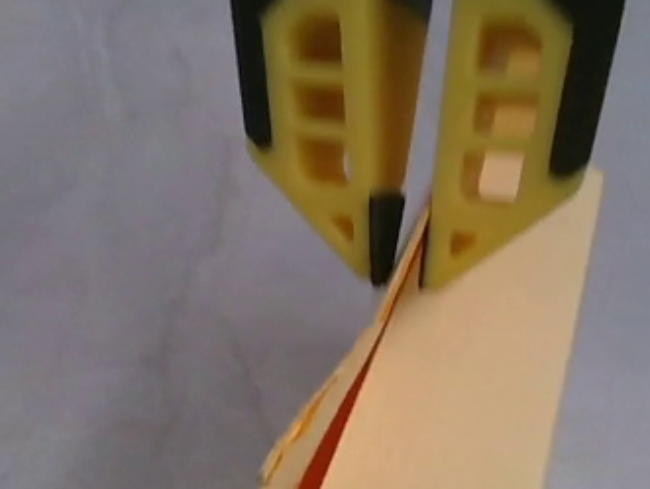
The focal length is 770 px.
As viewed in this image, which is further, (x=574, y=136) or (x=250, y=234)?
(x=250, y=234)

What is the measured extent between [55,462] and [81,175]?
16.6 centimetres

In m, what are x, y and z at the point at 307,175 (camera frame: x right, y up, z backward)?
(-0.004, 0.014, -0.158)

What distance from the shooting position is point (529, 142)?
139mm

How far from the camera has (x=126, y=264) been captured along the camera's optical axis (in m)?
0.334

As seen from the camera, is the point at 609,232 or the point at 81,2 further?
the point at 81,2

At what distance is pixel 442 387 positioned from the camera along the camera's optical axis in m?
0.156

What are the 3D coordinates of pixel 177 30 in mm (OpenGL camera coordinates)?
(-94, 135, -489)

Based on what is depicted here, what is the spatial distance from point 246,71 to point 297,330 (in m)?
0.174

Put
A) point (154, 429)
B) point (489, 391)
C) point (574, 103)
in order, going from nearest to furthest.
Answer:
1. point (574, 103)
2. point (489, 391)
3. point (154, 429)

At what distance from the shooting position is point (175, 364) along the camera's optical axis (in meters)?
0.294

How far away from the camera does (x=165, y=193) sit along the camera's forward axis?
1.216ft

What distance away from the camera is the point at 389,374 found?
0.155 m

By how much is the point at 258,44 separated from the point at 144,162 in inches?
9.99

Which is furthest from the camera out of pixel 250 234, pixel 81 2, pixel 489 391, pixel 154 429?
pixel 81 2

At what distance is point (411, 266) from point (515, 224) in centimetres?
2.9

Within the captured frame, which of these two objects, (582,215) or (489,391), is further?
(582,215)

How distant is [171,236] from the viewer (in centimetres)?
34.8

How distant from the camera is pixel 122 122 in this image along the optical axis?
41.4cm

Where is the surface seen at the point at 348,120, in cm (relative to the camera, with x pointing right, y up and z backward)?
(0.4, 2.3, -14.9)

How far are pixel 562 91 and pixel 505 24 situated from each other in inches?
0.57

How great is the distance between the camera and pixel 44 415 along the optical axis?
10.76 inches

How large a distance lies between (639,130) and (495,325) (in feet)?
0.963
